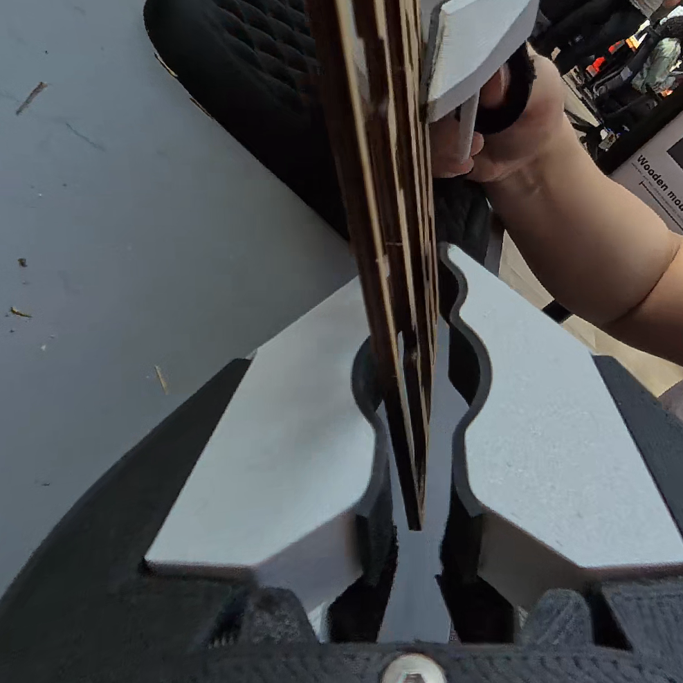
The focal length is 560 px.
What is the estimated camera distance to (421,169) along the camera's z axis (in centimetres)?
11.9

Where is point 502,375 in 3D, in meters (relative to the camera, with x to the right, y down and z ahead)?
(0.027, 0.005, 0.088)

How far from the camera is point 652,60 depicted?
10.177 feet

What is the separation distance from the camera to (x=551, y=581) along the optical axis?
64mm

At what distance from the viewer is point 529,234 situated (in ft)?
1.146

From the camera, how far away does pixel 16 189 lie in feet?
0.505

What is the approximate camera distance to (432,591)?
0.563 ft

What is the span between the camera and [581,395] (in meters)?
0.083

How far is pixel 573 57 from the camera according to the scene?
2.436 metres

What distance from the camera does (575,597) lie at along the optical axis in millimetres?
59

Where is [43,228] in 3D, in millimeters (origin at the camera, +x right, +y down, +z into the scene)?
(-72, -30, 153)
